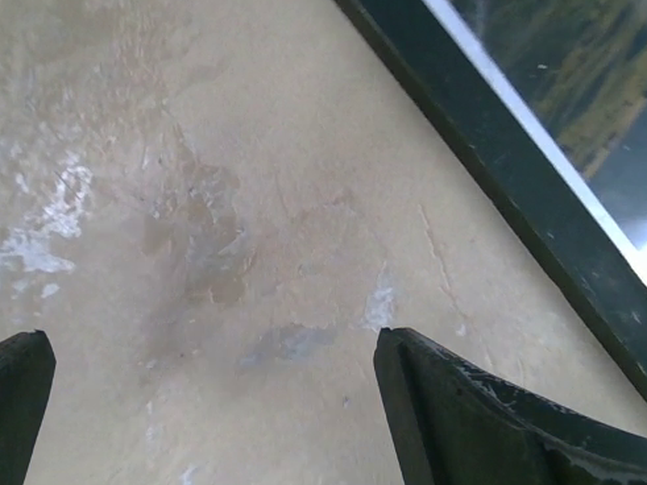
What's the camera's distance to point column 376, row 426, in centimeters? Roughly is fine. About 24 centimeters
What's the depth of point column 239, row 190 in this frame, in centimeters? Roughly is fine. About 23 centimeters
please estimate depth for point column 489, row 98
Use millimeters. About 219 millimeters
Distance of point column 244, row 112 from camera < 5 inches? No
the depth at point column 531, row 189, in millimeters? About 223 millimeters
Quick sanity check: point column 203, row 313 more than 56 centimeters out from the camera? No
